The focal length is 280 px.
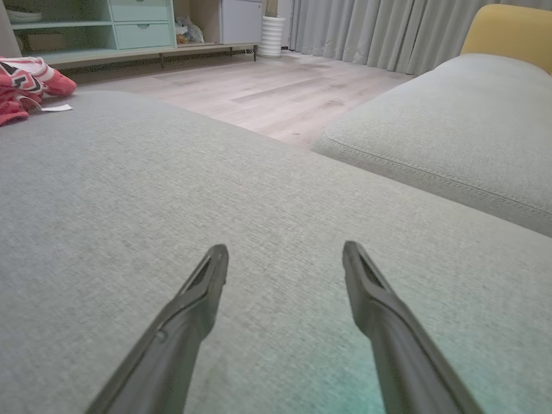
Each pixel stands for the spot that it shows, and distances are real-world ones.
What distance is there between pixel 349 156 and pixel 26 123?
0.403 meters

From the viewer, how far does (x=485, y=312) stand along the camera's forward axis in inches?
5.29

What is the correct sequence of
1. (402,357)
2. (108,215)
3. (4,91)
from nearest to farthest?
(402,357), (108,215), (4,91)

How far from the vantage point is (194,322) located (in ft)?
0.247

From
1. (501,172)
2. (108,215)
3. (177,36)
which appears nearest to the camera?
(108,215)

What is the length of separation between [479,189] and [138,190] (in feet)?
1.308

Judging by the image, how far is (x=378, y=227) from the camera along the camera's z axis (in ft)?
0.619

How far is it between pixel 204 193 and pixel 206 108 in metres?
1.564

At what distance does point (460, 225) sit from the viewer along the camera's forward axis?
20.4 centimetres

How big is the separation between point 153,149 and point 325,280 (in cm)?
20.5

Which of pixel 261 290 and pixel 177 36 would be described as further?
pixel 177 36

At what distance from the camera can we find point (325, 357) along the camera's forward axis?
0.110 meters

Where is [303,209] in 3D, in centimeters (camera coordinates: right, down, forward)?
(1.9, 0.2, 19.7)

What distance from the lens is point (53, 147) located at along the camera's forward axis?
0.839ft

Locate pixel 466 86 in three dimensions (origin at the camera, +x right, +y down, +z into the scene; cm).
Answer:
(50.4, -32.0, 75.8)

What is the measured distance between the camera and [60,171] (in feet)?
0.724

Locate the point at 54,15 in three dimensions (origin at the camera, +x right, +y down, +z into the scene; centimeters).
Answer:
(-135.9, -117.7, 178.6)

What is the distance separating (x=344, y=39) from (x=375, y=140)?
11.749ft

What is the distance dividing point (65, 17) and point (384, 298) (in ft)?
8.317

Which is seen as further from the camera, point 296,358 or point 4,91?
point 4,91

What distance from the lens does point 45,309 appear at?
0.122 metres

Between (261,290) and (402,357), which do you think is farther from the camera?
(261,290)

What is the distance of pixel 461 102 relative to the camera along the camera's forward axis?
59.0 cm
